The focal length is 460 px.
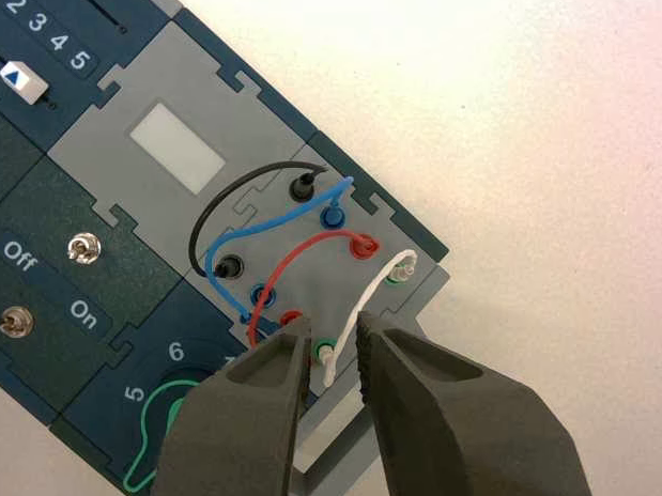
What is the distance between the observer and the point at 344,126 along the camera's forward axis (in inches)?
13.25

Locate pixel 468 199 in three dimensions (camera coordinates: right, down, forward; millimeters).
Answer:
(103, -37, 346)

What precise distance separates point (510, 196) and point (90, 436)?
32.0 cm

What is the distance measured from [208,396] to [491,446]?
0.156 ft

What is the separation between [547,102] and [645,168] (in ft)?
0.303

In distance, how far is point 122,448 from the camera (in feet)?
0.785

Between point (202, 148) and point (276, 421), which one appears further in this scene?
point (202, 148)

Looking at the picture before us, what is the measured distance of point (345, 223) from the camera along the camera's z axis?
0.822 feet

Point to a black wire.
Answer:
[221, 196]

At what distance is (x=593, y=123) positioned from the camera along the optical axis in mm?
354

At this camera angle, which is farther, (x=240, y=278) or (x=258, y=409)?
(x=240, y=278)

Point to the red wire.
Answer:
(292, 253)

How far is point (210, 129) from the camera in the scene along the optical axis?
0.800 feet

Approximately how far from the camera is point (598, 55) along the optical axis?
354mm

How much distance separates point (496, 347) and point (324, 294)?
169mm

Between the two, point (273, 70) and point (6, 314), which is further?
point (273, 70)

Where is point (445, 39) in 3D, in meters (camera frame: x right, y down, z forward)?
(0.085, -0.157, 0.343)

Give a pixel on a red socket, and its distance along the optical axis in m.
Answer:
(363,247), 0.245 m

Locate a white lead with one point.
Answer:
(360, 303)

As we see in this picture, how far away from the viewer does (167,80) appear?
0.241 meters

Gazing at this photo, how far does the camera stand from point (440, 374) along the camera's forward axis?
9.3cm
